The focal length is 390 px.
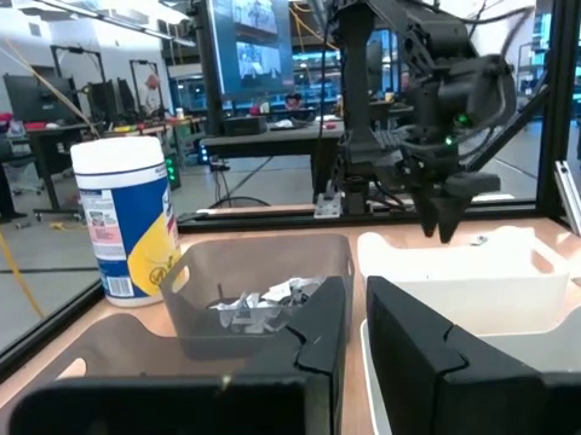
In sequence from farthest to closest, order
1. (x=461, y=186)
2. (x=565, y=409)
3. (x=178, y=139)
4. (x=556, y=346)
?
(x=178, y=139) → (x=461, y=186) → (x=556, y=346) → (x=565, y=409)

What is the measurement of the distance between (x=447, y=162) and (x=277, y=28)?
3.907 feet

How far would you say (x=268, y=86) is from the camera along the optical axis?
1.401m

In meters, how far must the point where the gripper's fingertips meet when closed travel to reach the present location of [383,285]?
0.014

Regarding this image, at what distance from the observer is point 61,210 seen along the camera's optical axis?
4579 mm

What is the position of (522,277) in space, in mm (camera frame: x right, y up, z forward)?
(210, -54, 340)

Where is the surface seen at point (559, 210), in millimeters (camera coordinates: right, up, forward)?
(496, 12, 686)

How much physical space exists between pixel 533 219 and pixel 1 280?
357.3 cm

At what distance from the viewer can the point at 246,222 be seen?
2.657 feet

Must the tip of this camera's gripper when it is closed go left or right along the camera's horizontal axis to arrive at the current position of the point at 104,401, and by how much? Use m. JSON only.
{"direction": "left", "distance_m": 0.034}

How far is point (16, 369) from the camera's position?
40.5cm

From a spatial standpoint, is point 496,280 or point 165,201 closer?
point 496,280

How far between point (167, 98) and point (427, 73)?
5.262 metres

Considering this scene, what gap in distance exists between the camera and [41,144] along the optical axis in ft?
14.317

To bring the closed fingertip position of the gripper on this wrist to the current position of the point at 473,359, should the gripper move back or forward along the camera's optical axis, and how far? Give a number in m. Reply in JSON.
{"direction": "back", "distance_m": 0.050}

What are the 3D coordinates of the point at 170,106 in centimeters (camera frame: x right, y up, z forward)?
(-156.0, 144.4, 522.0)

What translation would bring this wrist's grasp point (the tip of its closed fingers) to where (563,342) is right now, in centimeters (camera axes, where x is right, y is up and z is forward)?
(19.7, -7.8, 18.2)

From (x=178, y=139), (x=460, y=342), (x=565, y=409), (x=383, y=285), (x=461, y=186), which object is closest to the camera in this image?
(x=565, y=409)

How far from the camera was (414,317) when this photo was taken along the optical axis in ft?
0.248

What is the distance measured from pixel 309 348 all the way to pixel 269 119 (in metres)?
1.427

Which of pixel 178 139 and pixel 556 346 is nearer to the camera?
pixel 556 346

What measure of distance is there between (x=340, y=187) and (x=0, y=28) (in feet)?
18.025

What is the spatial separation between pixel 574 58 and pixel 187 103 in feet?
16.759

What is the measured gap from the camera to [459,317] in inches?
14.34

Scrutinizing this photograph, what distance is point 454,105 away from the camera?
42.8 centimetres

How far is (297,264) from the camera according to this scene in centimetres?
49.0

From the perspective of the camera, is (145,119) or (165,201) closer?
(165,201)
